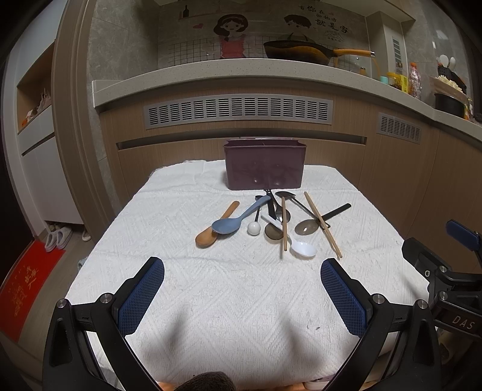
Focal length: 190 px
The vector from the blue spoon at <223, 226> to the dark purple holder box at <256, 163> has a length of 6.8 in.
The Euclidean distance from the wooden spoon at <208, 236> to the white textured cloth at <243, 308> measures 5.2 in.
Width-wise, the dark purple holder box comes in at 7.1 in.
